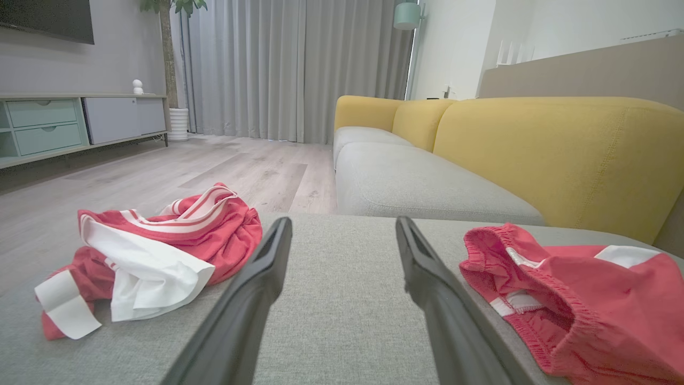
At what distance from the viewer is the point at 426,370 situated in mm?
211

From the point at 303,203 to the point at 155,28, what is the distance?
9.451 feet

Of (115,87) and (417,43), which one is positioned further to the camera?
(417,43)

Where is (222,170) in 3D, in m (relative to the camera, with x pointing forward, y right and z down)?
(2.026, -0.928, -0.261)

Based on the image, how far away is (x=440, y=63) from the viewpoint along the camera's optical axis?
245.5 centimetres

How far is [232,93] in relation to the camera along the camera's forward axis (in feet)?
11.352

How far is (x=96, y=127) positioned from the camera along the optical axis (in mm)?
1762

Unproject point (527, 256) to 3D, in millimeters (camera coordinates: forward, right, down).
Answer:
(256, 185, 53)

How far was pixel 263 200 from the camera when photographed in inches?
60.43

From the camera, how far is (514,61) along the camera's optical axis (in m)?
1.676

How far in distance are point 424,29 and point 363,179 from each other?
300.2 cm

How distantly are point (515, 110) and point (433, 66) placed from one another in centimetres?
193.2

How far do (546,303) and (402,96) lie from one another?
3703 millimetres

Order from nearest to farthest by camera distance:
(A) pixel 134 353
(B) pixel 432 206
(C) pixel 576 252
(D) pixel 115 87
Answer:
(A) pixel 134 353
(C) pixel 576 252
(B) pixel 432 206
(D) pixel 115 87

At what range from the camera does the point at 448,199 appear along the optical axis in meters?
0.737

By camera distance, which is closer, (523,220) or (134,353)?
(134,353)

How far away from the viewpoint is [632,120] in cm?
61.6

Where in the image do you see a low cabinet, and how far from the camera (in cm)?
[53,123], 147.7 cm
